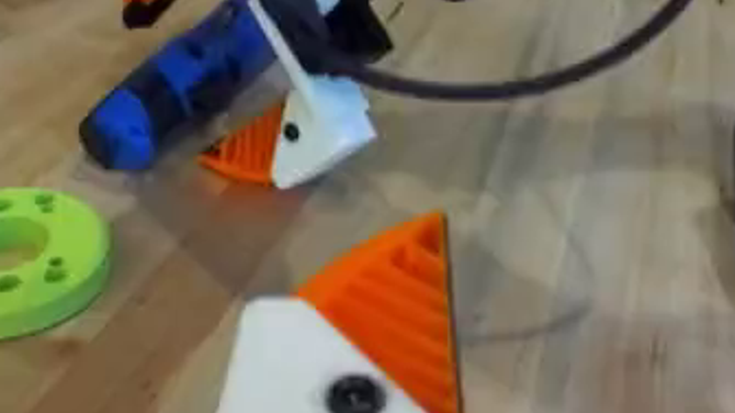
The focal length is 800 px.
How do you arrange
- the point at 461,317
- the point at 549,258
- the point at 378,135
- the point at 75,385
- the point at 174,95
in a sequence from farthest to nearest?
the point at 378,135 > the point at 174,95 > the point at 549,258 > the point at 461,317 > the point at 75,385

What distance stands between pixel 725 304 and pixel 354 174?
220mm

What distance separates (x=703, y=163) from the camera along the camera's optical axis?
1.700 ft

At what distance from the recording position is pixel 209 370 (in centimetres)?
35.5

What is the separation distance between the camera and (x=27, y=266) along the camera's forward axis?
14.52 inches

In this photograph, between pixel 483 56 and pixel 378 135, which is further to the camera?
pixel 483 56

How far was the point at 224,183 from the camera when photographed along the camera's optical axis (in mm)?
459

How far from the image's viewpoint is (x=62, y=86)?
1.728ft

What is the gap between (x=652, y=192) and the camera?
488 millimetres

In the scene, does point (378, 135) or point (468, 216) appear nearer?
point (468, 216)

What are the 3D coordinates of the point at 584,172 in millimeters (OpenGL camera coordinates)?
(139, 22, -499)

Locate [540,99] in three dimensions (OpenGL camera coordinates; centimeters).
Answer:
(12.5, 7.6, -56.5)

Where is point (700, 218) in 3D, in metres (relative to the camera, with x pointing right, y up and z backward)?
(0.203, -0.007, -0.471)

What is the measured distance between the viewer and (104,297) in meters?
0.38

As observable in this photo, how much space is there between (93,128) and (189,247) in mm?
89

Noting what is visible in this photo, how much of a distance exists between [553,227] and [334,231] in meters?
0.13

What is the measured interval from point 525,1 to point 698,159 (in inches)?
9.90

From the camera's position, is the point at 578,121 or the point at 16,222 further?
the point at 578,121

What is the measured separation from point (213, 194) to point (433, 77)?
20.2 centimetres

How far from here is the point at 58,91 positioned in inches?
20.53

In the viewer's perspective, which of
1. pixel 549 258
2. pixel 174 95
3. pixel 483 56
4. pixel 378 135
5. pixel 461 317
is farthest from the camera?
pixel 483 56

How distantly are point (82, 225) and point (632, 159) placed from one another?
1.103ft

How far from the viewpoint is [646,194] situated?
1.591ft
